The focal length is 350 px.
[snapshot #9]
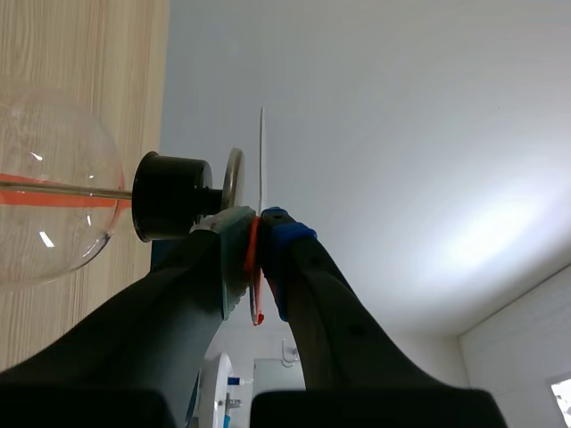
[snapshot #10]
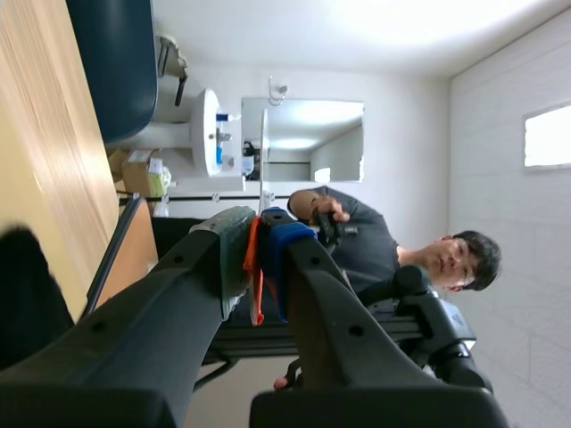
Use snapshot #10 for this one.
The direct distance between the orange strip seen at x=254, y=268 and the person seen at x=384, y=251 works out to 3 ft.
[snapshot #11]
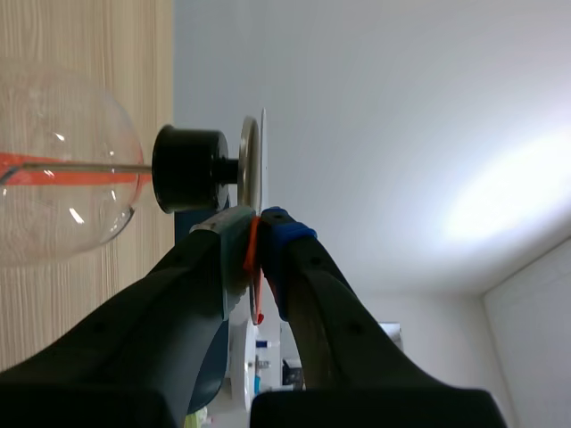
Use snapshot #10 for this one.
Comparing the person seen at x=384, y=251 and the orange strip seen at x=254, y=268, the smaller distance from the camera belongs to the orange strip.
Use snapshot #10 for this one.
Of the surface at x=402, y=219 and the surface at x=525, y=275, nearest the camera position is the surface at x=525, y=275.
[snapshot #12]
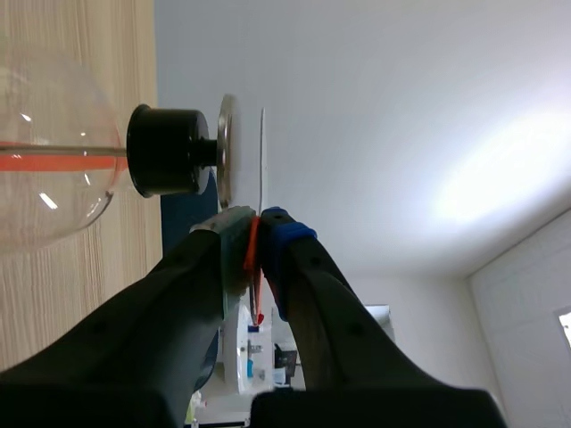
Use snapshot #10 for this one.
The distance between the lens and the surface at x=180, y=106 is 8 ft.
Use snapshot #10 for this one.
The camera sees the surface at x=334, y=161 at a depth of 10 ft.
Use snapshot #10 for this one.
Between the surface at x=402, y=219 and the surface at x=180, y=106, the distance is 6 ft.
